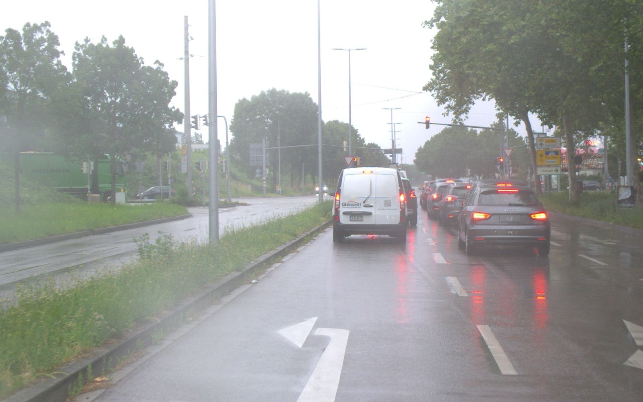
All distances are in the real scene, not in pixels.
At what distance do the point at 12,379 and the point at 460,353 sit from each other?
4.20 meters

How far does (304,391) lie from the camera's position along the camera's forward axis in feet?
26.5

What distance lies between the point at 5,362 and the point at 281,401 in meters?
1.82

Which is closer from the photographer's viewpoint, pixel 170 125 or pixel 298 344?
pixel 298 344

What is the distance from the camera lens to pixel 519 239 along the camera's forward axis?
22651mm

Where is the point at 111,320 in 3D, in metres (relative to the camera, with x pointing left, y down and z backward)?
(1.61, 0.95, -8.88)

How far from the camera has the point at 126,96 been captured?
187ft

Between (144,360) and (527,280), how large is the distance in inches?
570

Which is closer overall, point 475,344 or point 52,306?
point 52,306

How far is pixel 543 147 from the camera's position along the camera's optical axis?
68.4 m

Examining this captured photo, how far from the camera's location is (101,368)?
8331 millimetres

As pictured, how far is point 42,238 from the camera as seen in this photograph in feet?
106

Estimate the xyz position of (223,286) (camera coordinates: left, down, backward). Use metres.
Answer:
(1.19, 1.10, -14.23)

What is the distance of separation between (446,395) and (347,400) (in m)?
0.70

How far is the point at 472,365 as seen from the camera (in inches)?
367

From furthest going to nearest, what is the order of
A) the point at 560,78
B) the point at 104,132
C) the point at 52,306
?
the point at 104,132 > the point at 560,78 > the point at 52,306

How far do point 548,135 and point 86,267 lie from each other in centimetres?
5874

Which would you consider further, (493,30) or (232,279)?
(493,30)

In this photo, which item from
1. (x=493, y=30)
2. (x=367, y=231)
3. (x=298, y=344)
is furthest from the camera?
(x=493, y=30)

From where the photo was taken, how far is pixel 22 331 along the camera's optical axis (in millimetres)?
7985

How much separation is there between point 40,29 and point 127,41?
15.0 meters

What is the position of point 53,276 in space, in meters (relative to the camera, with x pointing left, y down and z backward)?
(2.68, 0.80, -11.60)

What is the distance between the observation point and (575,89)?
4644cm
